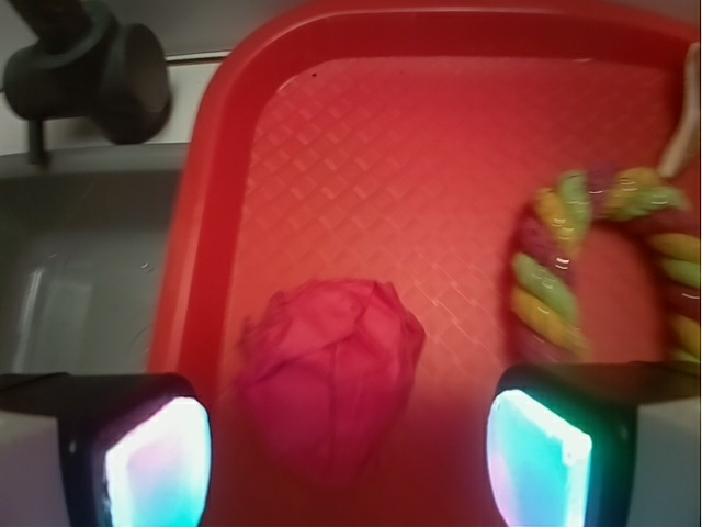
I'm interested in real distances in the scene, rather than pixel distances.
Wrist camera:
(1) I'm wondering how far pixel <405, 205> is from pixel <306, 439>. Reply in plain English.
Solution: That's roughly 8.2 centimeters.
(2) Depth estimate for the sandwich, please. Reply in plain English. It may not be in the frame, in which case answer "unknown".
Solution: unknown
